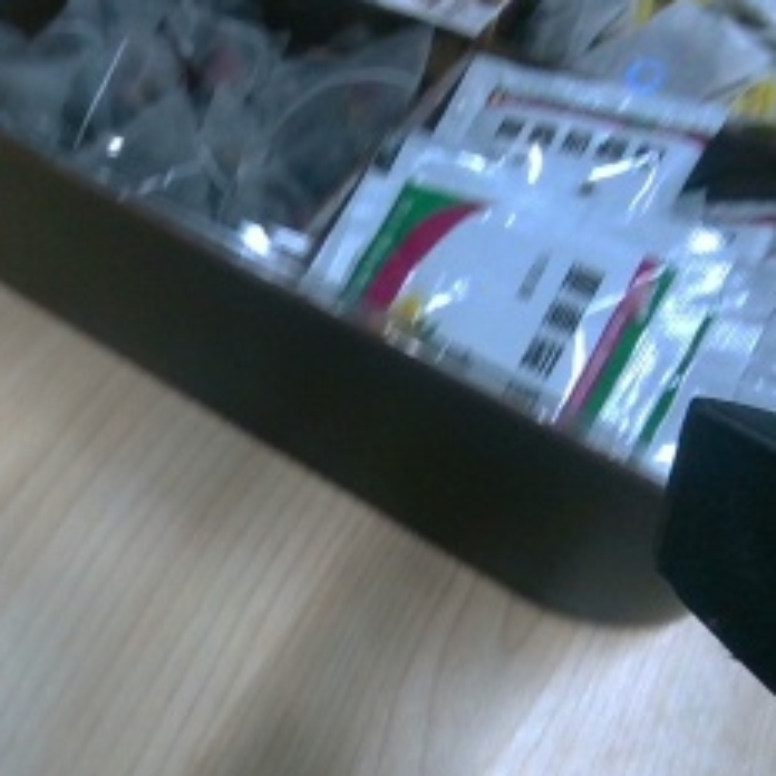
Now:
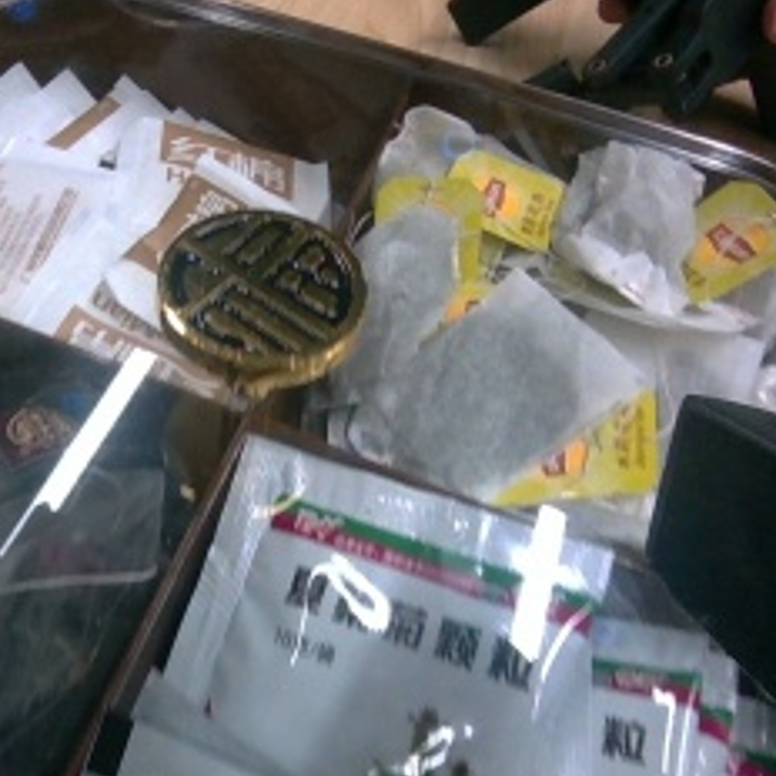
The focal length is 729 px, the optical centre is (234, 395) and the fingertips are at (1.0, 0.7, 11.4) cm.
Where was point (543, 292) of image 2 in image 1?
[699, 14]
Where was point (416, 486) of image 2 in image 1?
[590, 83]
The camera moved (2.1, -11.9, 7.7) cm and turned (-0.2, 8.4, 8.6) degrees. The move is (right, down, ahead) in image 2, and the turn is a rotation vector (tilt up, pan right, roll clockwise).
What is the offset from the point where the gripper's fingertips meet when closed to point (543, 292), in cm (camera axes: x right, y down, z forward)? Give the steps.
Match in image 1: (699, 14)
Lens distortion: small
Corrected for the turn = (699, 14) rotated by (0.2, -8.4, -8.6) degrees = (506, -15)
Parallax in y = -15 - 292 = -307 px
Pixels from centre = -15 - 395 = -410 px
Depth = (focal length × move down - pixels from centre × move ahead) / parallax = (729 × (-11.9) - (-410) × 7.7) / (-307) = (-8675.1 - (-3157)) / (-307) = -5518.1 / (-307) = 18.0 cm
Right of the camera = (x - centre x) × depth / focal length = (543 - 234) × 18.0 / 729 = 7.6 cm
Down from the camera = (y - centre y) × depth / focal length = (292 - 395) × 18.0 / 729 = -2.5 cm
From the fingertips = (right, down, depth) - fingertips = (7.6, -2.5, 18.0) - (1.0, 0.7, 11.4) = (6.6, -3.2, 6.6) cm
Between the fingers? no
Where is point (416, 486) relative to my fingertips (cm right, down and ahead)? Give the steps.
Match in image 1: (590, 83)
Lens distortion: small
Corrected for the turn = (590, 83) rotated by (0.2, -8.4, -8.6) degrees = (419, 57)
Parallax in y = 57 - 486 = -429 px
Pixels from centre = 57 - 395 = -338 px
Depth = (focal length × move down - pixels from centre × move ahead) / parallax = (729 × (-11.9) - (-338) × 7.7) / (-429) = (-8675.1 - (-2602.6)) / (-429) = -6072.5 / (-429) = 14.2 cm
Right of the camera = (x - centre x) × depth / focal length = (416 - 234) × 14.2 / 729 = 3.5 cm
Down from the camera = (y - centre y) × depth / focal length = (486 - 395) × 14.2 / 729 = 1.8 cm
From the fingertips = (right, down, depth) - fingertips = (3.5, 1.8, 14.2) - (1.0, 0.7, 11.4) = (2.5, 1.1, 2.8) cm
Between the fingers? no
